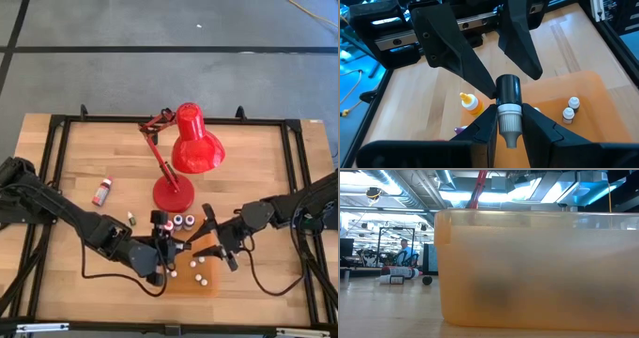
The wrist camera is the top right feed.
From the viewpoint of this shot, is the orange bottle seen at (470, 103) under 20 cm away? no
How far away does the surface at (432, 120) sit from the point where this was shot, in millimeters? Approximately 410 mm.
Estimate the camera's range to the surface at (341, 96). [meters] Somewhere near 2.683 m.
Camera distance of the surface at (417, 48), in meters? About 0.155 m from the camera.
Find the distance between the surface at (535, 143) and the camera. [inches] 3.0 in from the camera.
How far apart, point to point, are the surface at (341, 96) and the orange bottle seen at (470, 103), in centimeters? 358.4 cm or so.
